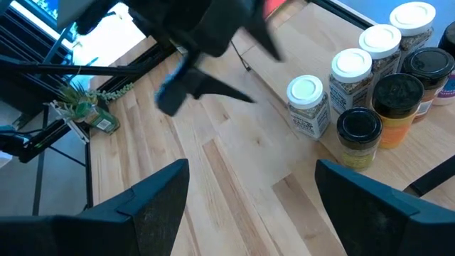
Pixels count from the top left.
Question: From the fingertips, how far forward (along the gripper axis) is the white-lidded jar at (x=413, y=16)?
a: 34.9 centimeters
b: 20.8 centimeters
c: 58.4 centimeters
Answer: b

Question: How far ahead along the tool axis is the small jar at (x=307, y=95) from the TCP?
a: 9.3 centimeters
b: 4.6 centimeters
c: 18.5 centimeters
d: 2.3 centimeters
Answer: c

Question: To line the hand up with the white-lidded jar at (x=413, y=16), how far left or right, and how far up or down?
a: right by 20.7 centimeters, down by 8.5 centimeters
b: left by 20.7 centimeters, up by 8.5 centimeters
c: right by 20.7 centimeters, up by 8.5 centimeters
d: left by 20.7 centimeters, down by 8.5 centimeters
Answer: c

